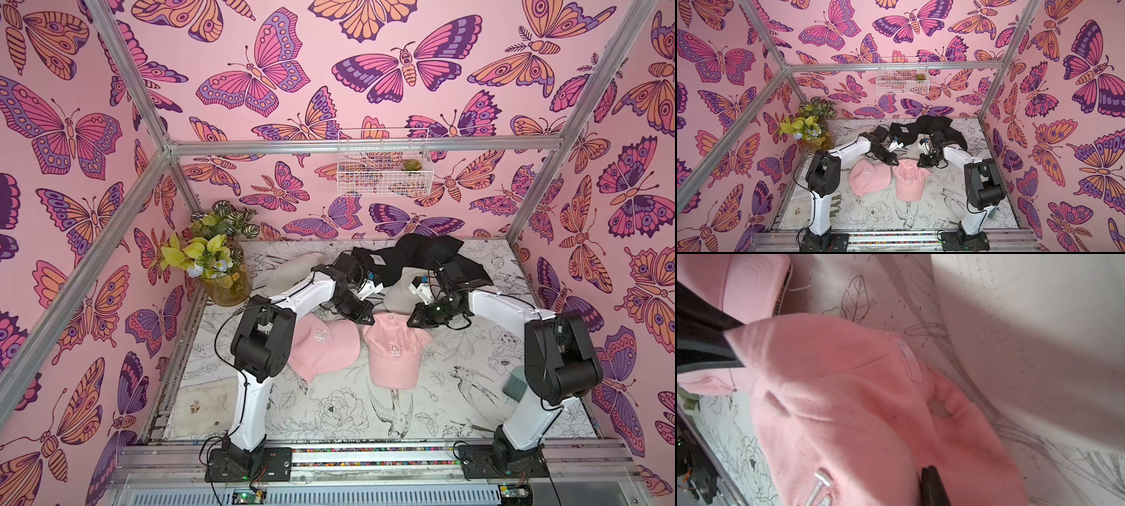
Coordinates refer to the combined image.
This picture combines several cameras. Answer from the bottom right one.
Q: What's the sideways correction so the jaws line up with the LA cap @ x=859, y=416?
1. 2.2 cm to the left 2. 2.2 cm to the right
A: 1
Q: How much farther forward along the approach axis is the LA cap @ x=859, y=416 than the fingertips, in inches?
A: 0.2 in.
